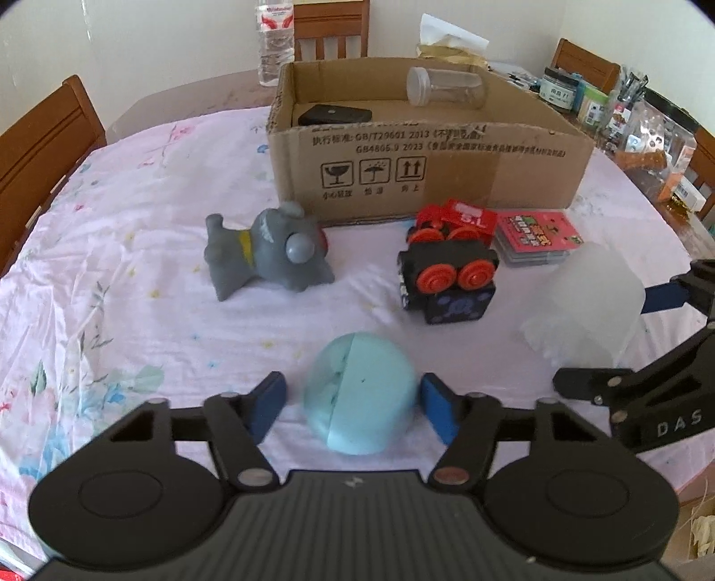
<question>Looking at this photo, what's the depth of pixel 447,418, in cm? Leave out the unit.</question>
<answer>10.9</answer>
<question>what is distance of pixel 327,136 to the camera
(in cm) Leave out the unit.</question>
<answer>17.5</answer>
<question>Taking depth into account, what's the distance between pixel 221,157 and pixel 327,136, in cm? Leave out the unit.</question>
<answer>17.9</answer>
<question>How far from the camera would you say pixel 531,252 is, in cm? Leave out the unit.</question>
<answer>20.9</answer>
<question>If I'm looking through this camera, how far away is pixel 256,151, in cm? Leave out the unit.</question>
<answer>30.5</answer>
